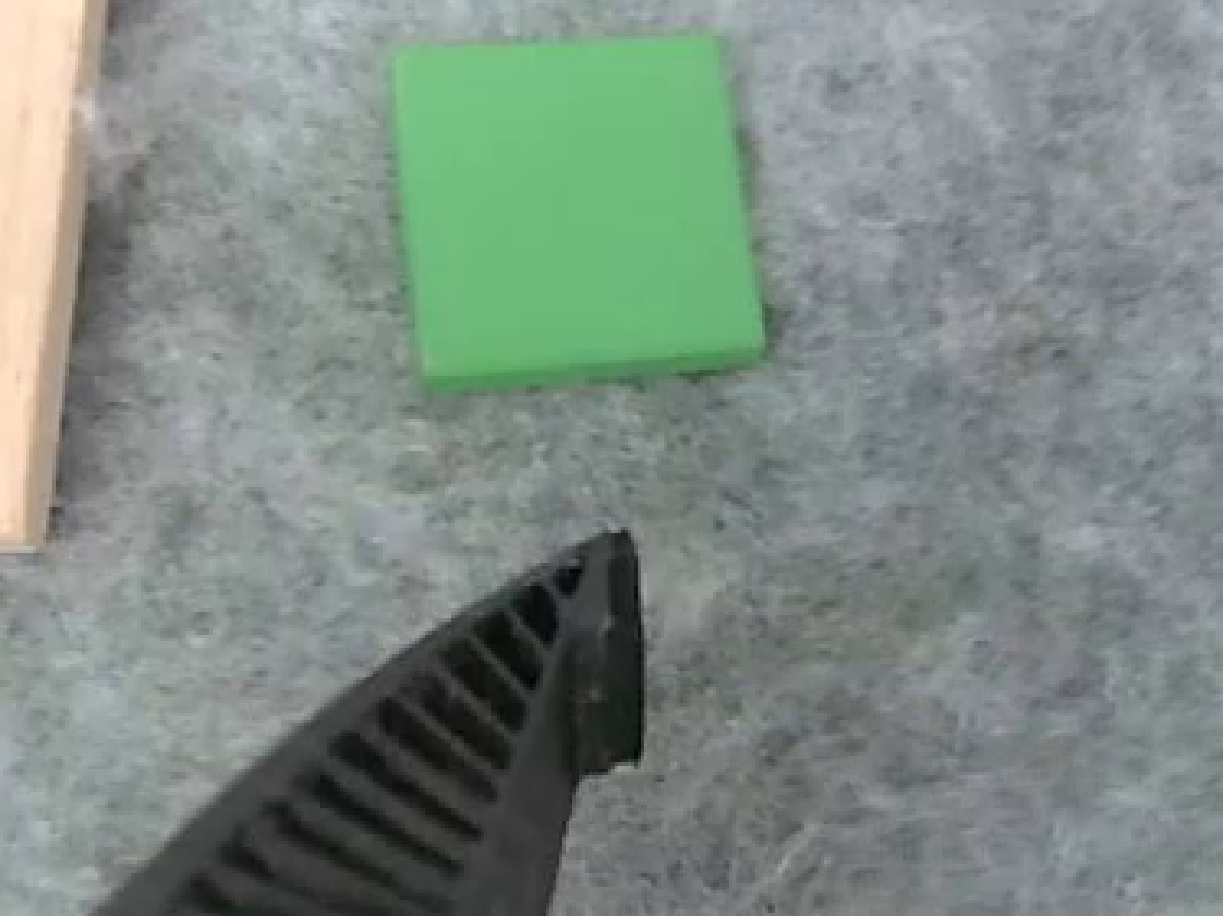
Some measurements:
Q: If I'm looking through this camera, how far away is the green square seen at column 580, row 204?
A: The green square seen at column 580, row 204 sits 15.5 cm from the camera.
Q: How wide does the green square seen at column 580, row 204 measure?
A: From the image, the width of the green square seen at column 580, row 204 is estimated at 3.7 cm.
